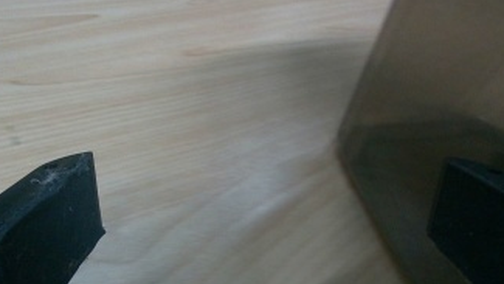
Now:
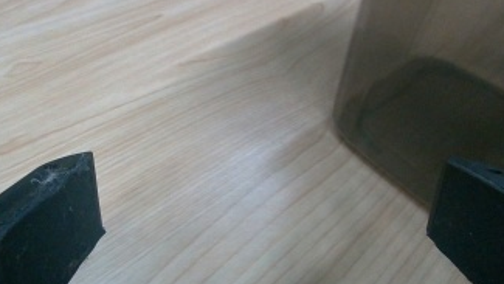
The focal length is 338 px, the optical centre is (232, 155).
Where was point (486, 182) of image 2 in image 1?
on the gripper
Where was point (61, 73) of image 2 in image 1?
[231, 11]
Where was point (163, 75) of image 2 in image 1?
[314, 31]
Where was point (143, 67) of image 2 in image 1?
[297, 22]
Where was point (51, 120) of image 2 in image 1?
[230, 41]
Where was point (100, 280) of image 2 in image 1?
[288, 155]
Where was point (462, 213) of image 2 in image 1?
on the gripper
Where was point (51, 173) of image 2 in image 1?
on the gripper
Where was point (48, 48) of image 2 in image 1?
out of view
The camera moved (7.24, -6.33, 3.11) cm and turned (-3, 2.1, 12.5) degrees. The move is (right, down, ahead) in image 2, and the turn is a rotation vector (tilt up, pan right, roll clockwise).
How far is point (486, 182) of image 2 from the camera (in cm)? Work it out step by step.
Same point in image 1: it moves with the camera, so can't triangulate
Depth: about 7.3 cm
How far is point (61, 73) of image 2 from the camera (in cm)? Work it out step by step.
Same point in image 1: (231, 11)
Lens distortion: small
With the camera's turn undone = (231, 11) rotated by (3, -2.1, -12.5) degrees = (185, -6)
Disparity in x = 185 - 61 = 124 px
Pixels from centre = 185 - 232 = -47 px
Depth = (focal length * move right - pixels from centre * move ahead) / disparity = (338 * 7.24 - (-47) * 3.11) / 124 = (2447.12 - (-146.17)) / 124 = 2593.29 / 124 = 20.9 cm
